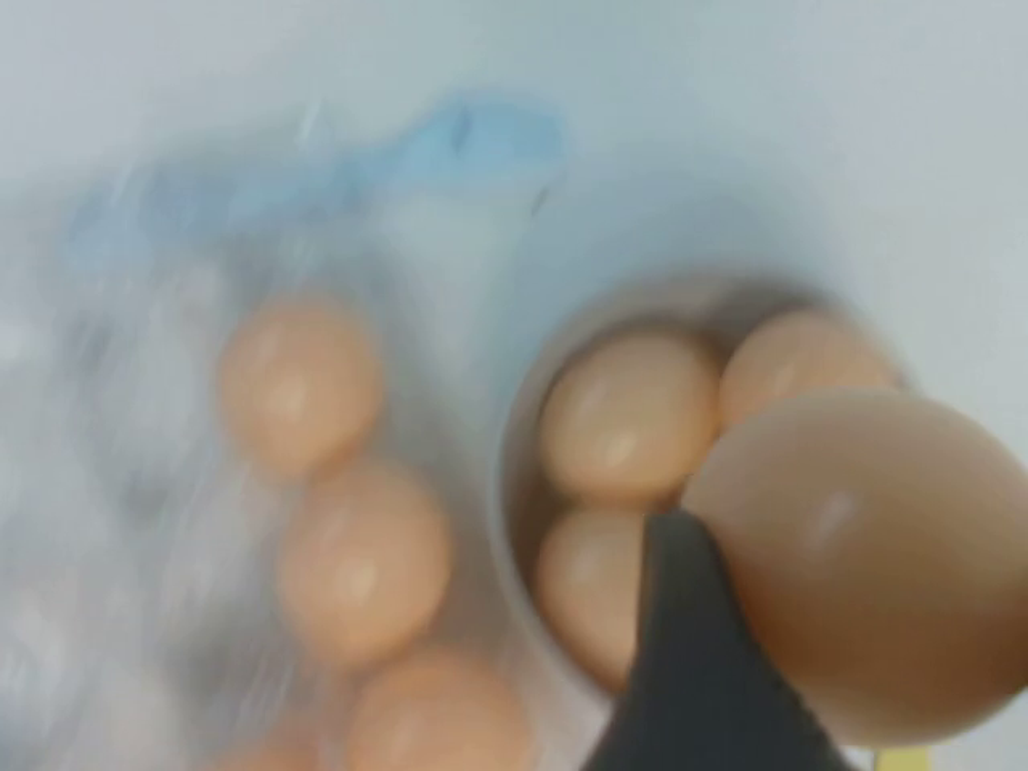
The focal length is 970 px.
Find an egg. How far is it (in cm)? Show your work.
Location: (365, 558)
Opposite edges: (283, 607), (447, 518)
Size in pixels = sqrt((447 - 283)^2 + (607 - 518)^2) = 187 px
True size: about 4.6 cm
Distance from the camera = focal length * true size / size in pixels = 970 * 4.6 / 187 = 23.9 cm
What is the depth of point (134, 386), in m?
0.281
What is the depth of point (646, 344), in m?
0.265
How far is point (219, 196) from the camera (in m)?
0.305
